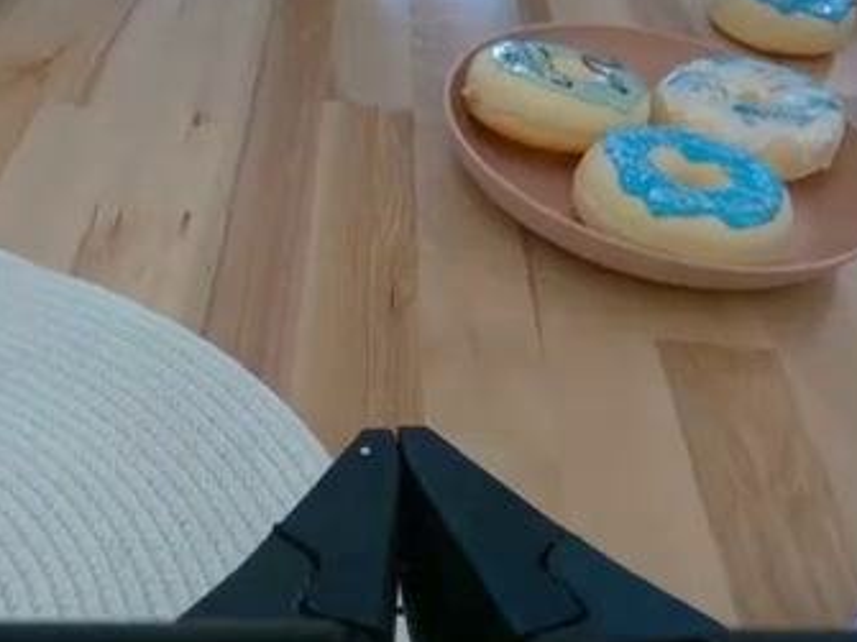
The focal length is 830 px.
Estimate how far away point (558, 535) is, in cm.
7.4
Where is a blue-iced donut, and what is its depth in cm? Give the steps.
Pixel: (681, 190)
Edges: (583, 160), (789, 229)
Size in the image = sqrt((789 - 583)^2 + (229 - 160)^2) = 217 px
Physical size ≈ 7.9 cm
Distance = focal length * physical size / size in the image = 830 * 7.9 / 217 = 30.2 cm
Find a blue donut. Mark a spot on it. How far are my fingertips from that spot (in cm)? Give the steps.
Where the fingertips would meet: at (402, 471), depth ≈ 11.0 cm
Blue donut: at (743, 203), depth ≈ 30.5 cm
Ahead = object depth - fingertip depth = 30.5 - 11.0 = 19.5 cm
Right of the fingertips ≈ 14.4 cm
Down from the fingertips ≈ -6.5 cm
Total distance = sqrt(ahead^2 + right^2 + down^2) = sqrt(19.5^2 + 14.4^2 + (-6.5)^2) = 25.1 cm
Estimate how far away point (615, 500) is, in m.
0.253
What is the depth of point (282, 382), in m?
0.276
